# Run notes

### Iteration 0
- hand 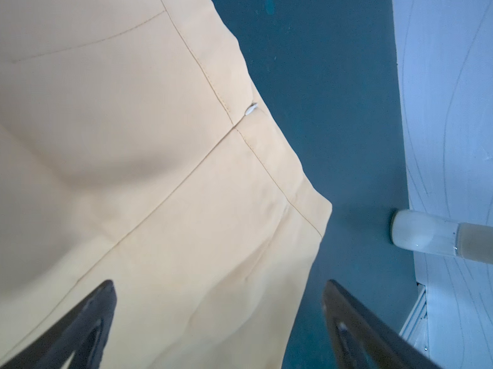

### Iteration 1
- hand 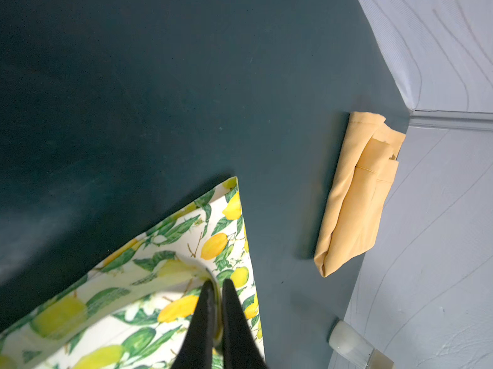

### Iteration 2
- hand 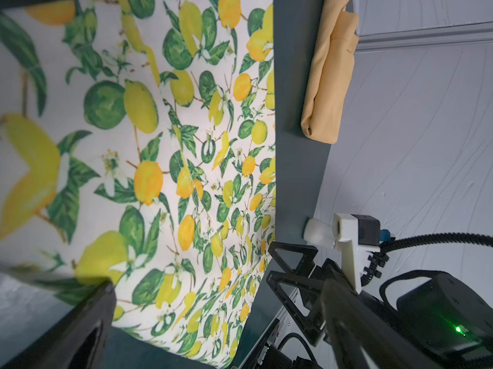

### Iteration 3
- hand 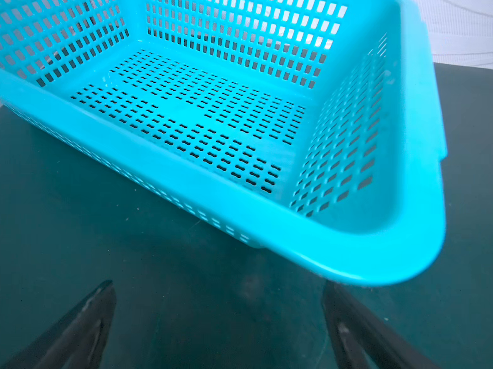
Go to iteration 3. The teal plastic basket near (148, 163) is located six centimetres from the end effector's fingertips.
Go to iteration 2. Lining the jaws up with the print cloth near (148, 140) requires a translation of three centimetres left and five centimetres up.
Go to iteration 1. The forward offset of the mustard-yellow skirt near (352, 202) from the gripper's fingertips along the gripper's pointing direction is seventeen centimetres.
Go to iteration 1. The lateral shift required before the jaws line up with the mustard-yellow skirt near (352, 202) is eighteen centimetres right.
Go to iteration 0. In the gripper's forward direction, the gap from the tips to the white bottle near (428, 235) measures eighteen centimetres.
